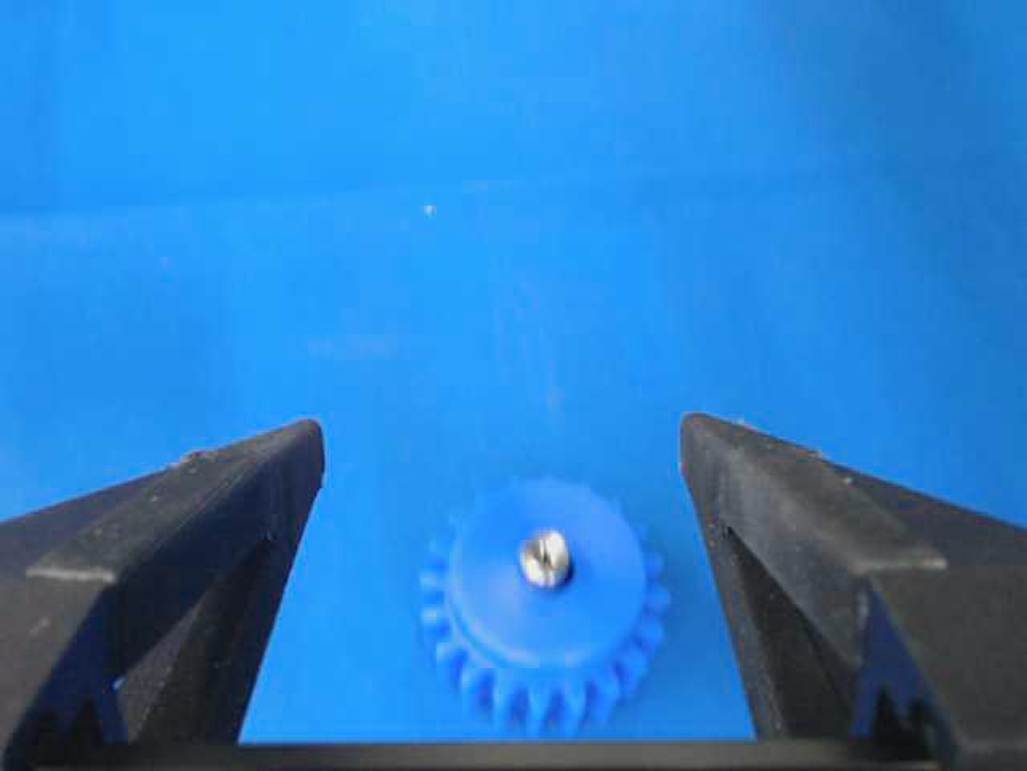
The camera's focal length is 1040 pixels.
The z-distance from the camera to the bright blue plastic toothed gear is 248 mm.
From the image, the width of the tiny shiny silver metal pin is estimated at 12 mm.
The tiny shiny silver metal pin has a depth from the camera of 249 mm.
